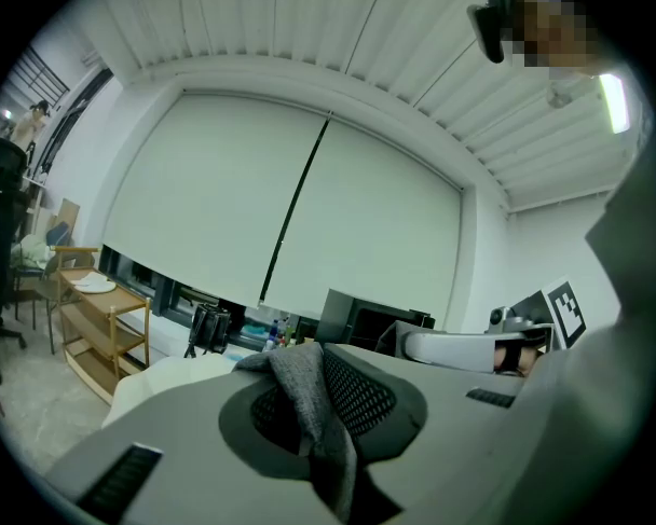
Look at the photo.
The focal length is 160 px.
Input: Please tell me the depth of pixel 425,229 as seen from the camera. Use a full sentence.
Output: Along the camera's viewing axis, pixel 425,229 is 139.7 centimeters out.
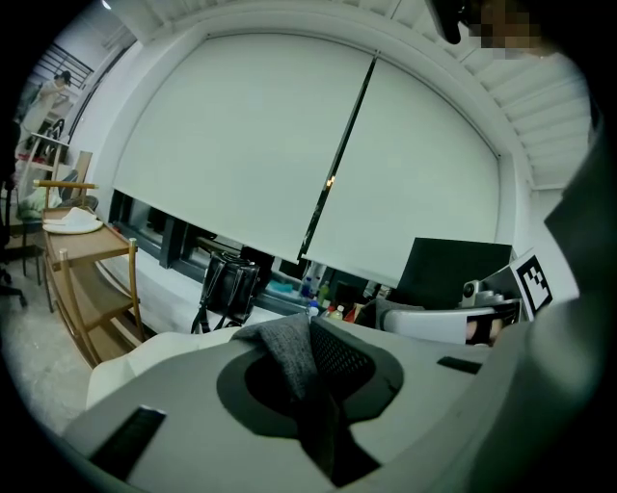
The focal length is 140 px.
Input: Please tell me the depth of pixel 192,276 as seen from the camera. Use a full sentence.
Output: Along the camera's viewing axis, pixel 192,276 is 78.0 centimeters out.
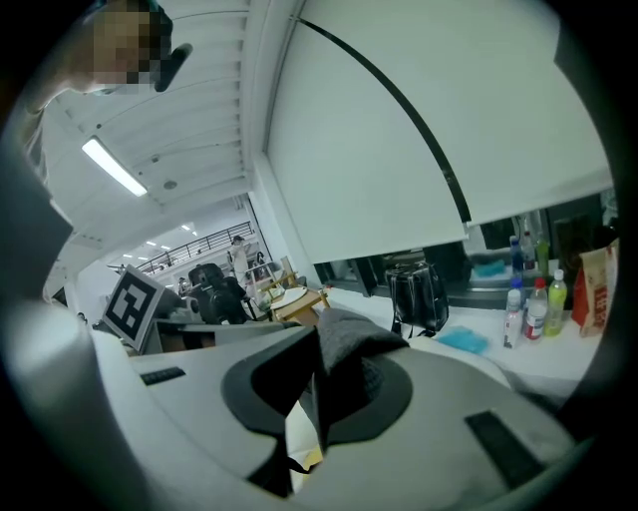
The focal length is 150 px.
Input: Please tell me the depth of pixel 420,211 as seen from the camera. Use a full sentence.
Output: Along the camera's viewing axis, pixel 420,211 is 52.7 centimeters out.
